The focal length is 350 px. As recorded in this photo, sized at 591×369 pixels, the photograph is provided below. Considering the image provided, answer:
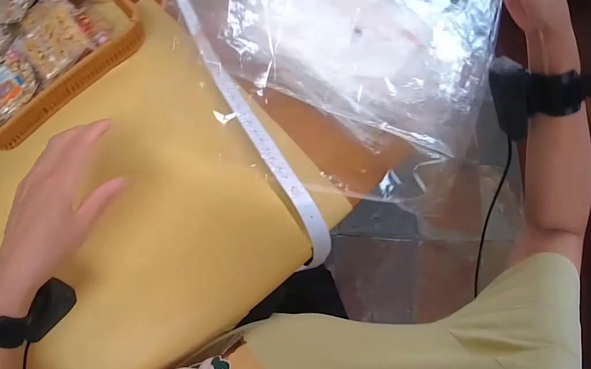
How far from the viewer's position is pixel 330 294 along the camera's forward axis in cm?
56.4

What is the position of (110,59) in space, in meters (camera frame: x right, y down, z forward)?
(-0.214, -0.147, 0.356)

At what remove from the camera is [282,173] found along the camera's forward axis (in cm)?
36.1

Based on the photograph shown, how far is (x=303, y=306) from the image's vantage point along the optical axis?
1.633 ft

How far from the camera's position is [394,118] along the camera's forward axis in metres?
0.395

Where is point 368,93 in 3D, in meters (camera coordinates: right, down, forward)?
(0.087, -0.104, 0.398)

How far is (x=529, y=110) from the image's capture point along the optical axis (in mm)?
253

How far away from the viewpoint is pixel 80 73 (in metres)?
0.328

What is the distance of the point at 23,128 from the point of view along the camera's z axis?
31.5cm

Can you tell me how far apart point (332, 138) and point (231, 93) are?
123 millimetres

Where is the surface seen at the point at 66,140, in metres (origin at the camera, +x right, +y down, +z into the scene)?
(-0.168, -0.032, 0.220)

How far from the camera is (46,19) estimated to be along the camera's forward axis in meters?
0.297

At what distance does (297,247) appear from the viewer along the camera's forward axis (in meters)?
0.350
